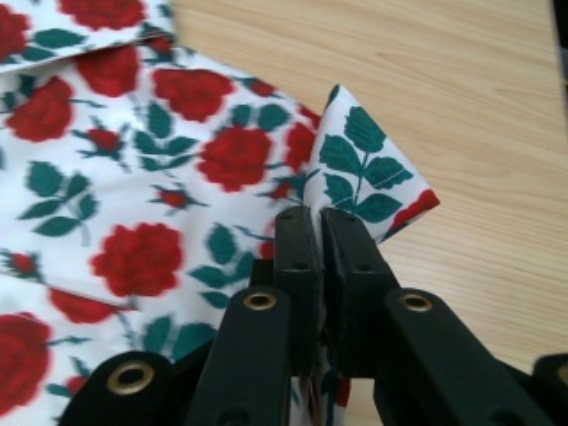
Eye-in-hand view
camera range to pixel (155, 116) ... 0.190 m.
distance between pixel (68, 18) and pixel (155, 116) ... 0.065 m.
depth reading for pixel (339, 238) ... 0.091 m.
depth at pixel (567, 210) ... 0.201 m.
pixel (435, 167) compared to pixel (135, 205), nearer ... Pixel (135, 205).
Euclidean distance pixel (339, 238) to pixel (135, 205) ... 0.109 m.
